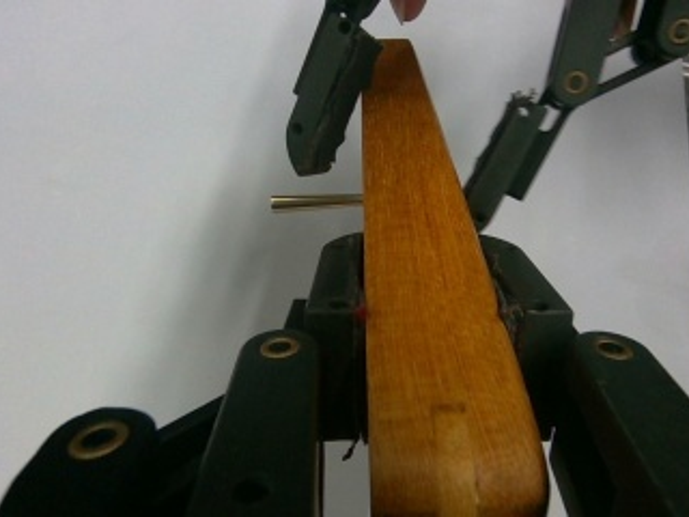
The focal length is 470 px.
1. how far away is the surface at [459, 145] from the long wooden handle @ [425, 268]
21.6 cm
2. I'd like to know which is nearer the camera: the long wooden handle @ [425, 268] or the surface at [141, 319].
the long wooden handle @ [425, 268]
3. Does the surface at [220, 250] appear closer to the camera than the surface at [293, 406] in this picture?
no
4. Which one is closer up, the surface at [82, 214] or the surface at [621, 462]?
the surface at [621, 462]
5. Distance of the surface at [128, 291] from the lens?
25.5 cm
